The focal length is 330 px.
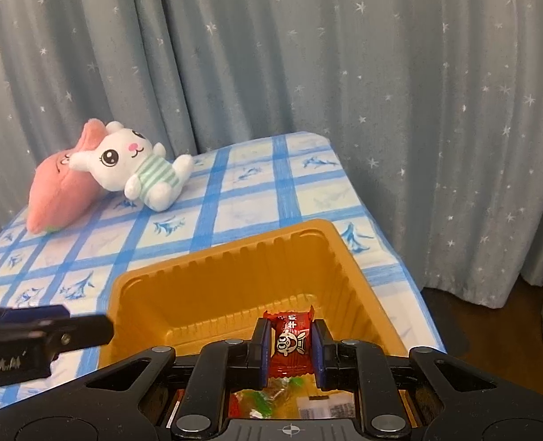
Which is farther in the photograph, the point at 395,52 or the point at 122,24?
the point at 395,52

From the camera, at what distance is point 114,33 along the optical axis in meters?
0.532

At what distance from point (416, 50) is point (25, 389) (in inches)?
35.43

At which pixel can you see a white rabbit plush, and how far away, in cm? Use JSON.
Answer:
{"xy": [136, 171], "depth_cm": 47.5}

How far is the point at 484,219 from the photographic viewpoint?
34.89 inches

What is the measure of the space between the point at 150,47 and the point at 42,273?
0.474 meters

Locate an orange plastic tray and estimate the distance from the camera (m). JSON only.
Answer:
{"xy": [220, 260], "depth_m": 0.298}

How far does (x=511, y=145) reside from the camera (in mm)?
721

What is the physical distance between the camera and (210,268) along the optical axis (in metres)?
0.298

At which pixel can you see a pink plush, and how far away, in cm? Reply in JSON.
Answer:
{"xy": [56, 194], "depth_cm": 48.6}

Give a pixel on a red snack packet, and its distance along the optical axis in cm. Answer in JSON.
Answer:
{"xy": [290, 340], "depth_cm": 12.6}

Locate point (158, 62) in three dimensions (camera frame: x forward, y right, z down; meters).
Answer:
(0.609, -0.234, -0.329)

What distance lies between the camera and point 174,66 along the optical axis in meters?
0.632

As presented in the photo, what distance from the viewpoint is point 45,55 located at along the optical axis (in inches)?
22.69

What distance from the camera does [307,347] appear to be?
12.4 cm

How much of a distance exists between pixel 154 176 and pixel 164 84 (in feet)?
0.900

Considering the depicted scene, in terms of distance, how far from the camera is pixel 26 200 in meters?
0.772

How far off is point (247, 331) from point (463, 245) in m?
0.945

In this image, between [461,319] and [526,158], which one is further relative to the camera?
[461,319]

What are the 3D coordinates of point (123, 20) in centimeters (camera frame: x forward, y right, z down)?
(52.5, -29.4, -39.9)

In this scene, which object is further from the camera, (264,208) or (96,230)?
(96,230)
